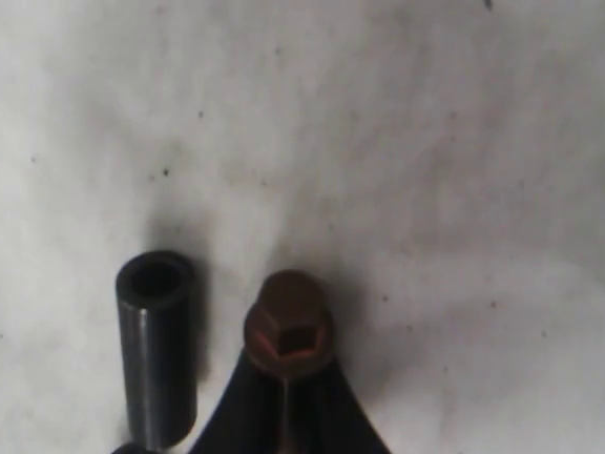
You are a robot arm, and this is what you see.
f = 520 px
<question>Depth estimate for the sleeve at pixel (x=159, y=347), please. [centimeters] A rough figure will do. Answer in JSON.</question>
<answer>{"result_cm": 9}</answer>
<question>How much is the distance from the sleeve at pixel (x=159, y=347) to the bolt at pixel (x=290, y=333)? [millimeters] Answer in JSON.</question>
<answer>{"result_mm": 26}</answer>
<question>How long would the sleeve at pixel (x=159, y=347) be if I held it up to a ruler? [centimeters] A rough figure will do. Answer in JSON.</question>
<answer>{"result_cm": 4}</answer>
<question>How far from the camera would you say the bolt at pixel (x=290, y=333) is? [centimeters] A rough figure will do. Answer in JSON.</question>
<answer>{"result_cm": 8}</answer>
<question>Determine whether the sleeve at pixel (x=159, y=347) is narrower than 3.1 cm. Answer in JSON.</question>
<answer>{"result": true}</answer>
